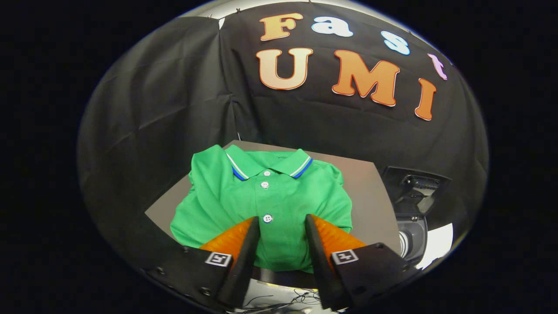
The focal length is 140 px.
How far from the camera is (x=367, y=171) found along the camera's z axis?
0.990 feet

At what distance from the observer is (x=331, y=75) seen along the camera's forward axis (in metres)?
0.62

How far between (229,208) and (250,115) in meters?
0.95

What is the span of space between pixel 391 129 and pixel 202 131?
1.18m

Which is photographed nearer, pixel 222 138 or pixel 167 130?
pixel 167 130

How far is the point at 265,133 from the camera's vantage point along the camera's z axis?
1.02 meters

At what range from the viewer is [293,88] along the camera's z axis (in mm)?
740

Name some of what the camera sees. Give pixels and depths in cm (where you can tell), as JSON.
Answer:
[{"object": "grey table", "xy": [370, 196], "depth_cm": 23.0}, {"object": "green polo shirt", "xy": [266, 205]}]

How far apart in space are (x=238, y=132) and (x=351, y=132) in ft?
2.64

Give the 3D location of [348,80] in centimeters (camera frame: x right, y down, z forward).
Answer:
(36.7, -52.7, 59.9)

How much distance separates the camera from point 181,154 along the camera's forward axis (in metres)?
0.71

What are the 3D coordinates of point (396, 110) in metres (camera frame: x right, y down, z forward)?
(0.675, -0.353, 0.583)

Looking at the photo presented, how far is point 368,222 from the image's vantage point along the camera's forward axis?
0.18m

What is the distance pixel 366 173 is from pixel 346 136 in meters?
0.59

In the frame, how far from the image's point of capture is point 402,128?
0.62m

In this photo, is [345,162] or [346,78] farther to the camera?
[346,78]

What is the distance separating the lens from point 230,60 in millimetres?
676
